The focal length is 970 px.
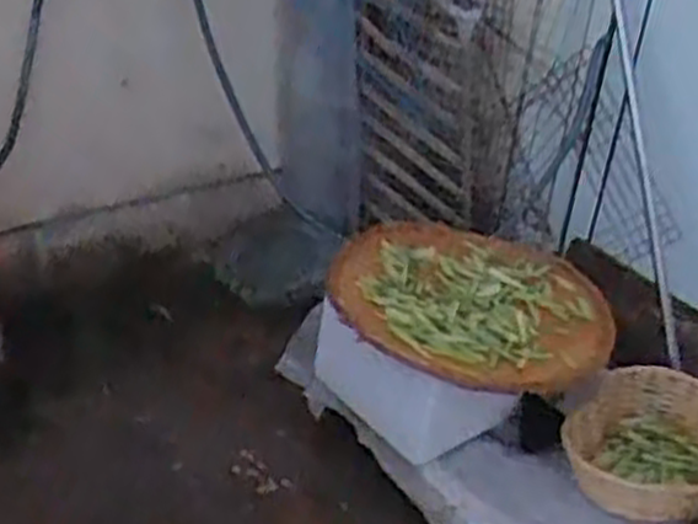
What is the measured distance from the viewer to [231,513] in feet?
5.685

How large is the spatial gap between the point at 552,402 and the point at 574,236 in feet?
1.292

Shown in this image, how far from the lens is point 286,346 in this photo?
7.154 feet

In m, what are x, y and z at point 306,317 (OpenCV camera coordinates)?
(-0.095, 0.126, 2.186)

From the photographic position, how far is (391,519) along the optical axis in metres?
1.596

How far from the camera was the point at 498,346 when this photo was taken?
4.890 ft

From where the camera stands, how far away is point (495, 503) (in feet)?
4.884

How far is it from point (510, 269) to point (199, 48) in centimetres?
93.6

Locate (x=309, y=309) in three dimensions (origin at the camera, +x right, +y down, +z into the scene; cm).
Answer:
(-9.0, 10.7, 219.8)

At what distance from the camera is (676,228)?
1740 mm

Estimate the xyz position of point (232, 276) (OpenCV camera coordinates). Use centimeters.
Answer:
(-26.5, 3.2, 222.6)

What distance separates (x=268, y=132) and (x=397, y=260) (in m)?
0.745

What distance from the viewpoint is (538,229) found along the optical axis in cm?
184.6

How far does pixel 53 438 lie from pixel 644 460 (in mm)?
1029

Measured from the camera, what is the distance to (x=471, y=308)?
1.591 m

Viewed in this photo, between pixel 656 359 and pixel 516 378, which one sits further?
pixel 656 359

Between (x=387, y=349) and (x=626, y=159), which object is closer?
(x=387, y=349)

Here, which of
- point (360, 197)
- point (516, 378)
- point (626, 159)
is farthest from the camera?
point (360, 197)

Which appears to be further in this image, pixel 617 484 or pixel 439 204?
pixel 439 204

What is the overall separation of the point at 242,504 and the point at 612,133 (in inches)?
37.88

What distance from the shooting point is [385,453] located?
166.9 cm

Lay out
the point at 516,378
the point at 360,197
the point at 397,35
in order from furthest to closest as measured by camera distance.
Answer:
the point at 360,197 > the point at 397,35 > the point at 516,378

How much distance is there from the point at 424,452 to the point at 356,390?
17.1cm
